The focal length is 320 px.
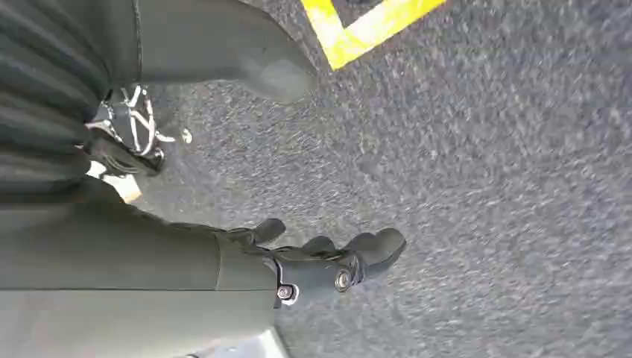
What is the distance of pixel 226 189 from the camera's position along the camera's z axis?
1018 mm

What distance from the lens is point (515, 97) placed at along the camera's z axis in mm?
504

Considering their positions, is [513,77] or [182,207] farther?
[182,207]

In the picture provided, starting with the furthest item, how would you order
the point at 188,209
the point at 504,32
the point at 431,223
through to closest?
the point at 188,209
the point at 431,223
the point at 504,32

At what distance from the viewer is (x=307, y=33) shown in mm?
675

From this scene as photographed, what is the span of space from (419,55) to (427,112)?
0.10m

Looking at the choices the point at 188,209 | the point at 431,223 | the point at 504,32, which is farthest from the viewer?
the point at 188,209

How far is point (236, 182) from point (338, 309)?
0.47 meters

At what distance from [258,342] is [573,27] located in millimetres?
1174

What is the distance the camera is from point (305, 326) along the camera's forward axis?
102.9cm

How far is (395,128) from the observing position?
0.64 metres

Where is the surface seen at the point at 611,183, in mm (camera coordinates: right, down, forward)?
(439, 2, 474)

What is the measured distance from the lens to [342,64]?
0.66m

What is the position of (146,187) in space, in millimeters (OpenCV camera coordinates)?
(-694, 25, 1312)

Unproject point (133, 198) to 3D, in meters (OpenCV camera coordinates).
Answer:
(-0.808, 0.077, 1.420)

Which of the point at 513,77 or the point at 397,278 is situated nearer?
the point at 513,77

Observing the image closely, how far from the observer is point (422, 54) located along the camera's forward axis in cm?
56.2

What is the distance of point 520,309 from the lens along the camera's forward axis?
0.62 metres

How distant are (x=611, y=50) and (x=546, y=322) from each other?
474 mm

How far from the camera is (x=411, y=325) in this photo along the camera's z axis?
2.576ft

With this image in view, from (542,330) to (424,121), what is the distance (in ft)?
1.50

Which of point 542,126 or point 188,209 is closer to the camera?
point 542,126

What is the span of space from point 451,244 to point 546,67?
0.35 m
